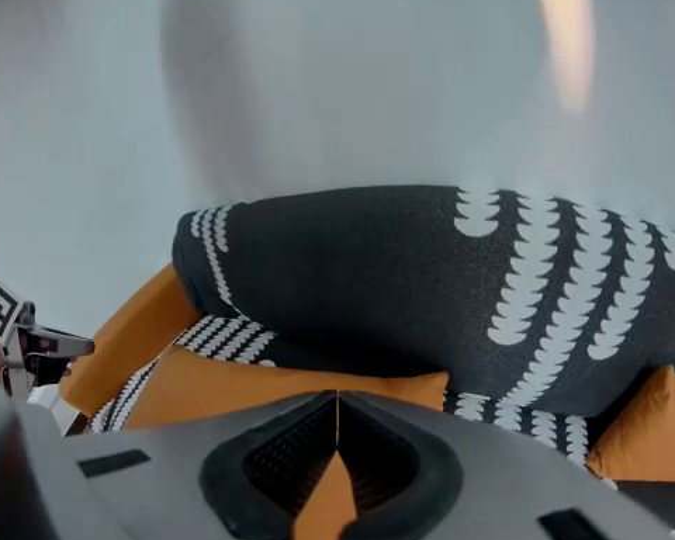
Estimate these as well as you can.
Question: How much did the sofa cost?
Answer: The photo can't show what the sofa cost, so I can't tell.

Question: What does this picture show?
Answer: It shows a wide-angle view past a gripper of a dark sofa with white scalloped stripes and orange cushions, set against a pale wall.

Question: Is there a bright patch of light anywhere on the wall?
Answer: Yes, there is a bright, warm-toned streak of light on the upper right of the wall.

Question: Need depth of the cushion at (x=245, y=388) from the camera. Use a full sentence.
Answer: The range from the camera to the cushion at (x=245, y=388) is 25.4 cm.

